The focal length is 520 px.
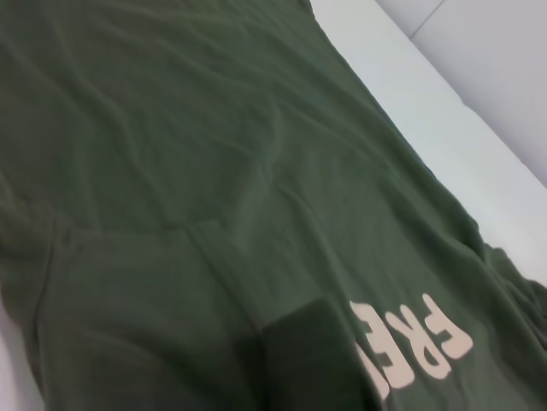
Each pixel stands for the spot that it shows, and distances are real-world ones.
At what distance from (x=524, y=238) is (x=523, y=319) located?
10.04 inches

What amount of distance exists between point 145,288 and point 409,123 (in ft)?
1.62

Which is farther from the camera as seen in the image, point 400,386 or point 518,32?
point 518,32

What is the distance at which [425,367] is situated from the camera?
1.046ft

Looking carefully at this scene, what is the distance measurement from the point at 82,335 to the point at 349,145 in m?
0.32

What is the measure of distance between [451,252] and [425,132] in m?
0.28

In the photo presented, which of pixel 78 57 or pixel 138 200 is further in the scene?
pixel 78 57

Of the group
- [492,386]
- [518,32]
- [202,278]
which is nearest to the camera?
[202,278]

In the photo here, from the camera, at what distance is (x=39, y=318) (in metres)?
0.19

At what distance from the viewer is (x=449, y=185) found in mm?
573

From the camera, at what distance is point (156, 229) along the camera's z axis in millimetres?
260

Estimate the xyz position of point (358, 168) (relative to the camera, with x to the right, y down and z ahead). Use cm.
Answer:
(7.8, -3.5, 44.7)

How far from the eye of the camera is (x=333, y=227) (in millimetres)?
363

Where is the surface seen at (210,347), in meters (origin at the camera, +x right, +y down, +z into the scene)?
(-0.025, 0.060, 0.228)

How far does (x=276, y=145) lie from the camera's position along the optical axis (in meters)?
0.39

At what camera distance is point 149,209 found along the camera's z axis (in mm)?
268

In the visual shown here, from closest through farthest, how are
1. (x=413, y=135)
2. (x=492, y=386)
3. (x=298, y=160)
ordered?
(x=492, y=386), (x=298, y=160), (x=413, y=135)

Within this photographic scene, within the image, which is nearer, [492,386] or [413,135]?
[492,386]

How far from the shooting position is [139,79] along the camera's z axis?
346 mm

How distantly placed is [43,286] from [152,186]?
3.76 inches

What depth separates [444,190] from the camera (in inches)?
19.47

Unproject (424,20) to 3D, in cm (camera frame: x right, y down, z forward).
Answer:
(29.6, -35.8, 99.5)

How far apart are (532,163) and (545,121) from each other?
0.07 metres
